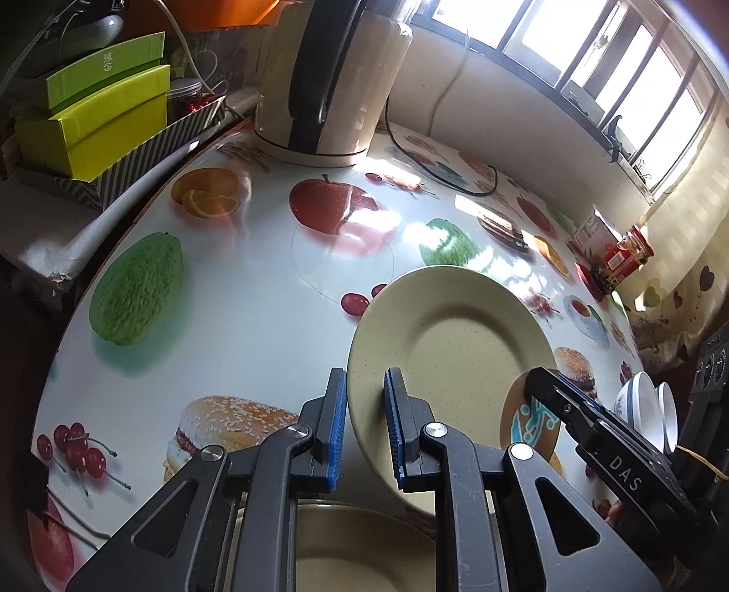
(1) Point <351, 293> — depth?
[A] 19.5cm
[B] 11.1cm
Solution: A
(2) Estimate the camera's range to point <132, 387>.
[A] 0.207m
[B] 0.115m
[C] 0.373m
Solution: B
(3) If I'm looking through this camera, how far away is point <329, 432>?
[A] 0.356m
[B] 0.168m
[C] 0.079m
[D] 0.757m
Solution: C
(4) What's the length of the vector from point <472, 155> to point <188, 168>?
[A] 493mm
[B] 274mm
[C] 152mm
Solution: A
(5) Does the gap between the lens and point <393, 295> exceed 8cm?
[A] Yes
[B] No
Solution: A
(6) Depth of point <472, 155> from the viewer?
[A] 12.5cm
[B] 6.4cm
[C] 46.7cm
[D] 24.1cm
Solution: C
